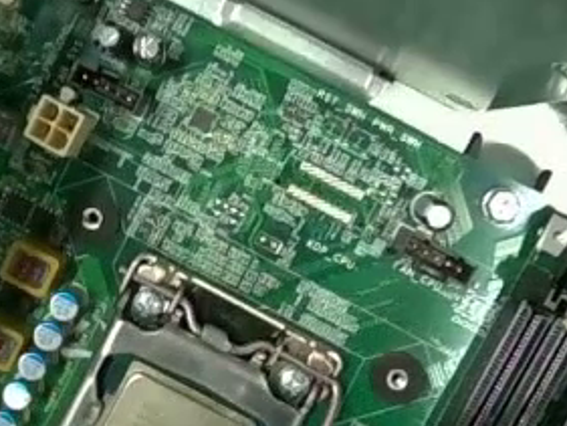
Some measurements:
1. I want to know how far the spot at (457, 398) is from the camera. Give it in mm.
179 mm
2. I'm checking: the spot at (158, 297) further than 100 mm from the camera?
Yes
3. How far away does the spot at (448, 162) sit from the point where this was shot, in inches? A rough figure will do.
7 in
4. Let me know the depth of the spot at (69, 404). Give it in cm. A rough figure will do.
17 cm
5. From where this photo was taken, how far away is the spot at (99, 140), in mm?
172 mm
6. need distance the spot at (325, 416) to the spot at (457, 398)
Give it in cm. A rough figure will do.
3 cm
